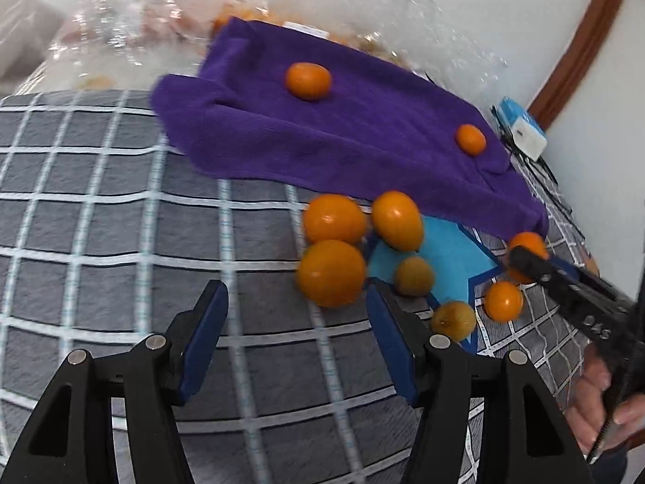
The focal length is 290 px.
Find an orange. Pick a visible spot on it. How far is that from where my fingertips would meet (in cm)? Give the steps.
Where the fingertips would meet: at (297, 287), depth ≈ 13.1 cm
Orange: at (331, 270), depth ≈ 12.8 cm
Forward = object depth - fingertip depth = 12.8 - 13.1 = -0.3 cm
Right of the fingertips ≈ 1.6 cm
Down from the fingertips ≈ -0.8 cm
Distance = √(forward² + right² + down²) = √((-0.3)² + 1.6² + (-0.8)²) = 1.8 cm
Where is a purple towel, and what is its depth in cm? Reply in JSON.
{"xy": [383, 130], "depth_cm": 25.7}
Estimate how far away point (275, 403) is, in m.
0.105
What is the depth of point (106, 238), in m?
0.124
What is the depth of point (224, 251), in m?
0.144
